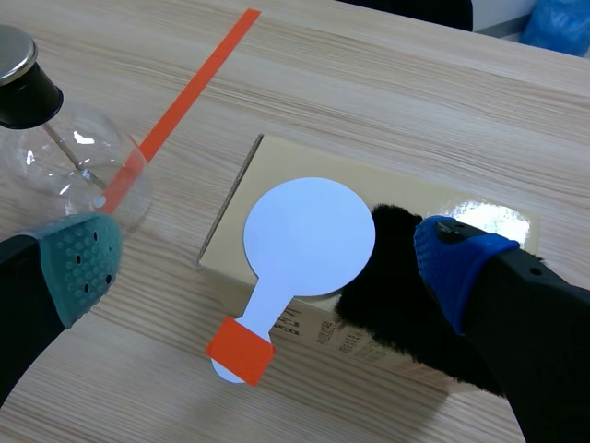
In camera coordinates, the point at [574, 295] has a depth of 61 mm.
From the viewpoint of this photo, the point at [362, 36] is 462 mm away.
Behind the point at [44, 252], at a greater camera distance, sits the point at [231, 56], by 365 mm.
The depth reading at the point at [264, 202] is 214 mm.
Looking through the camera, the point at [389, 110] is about 396 mm away.
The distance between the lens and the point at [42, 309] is 81 mm.
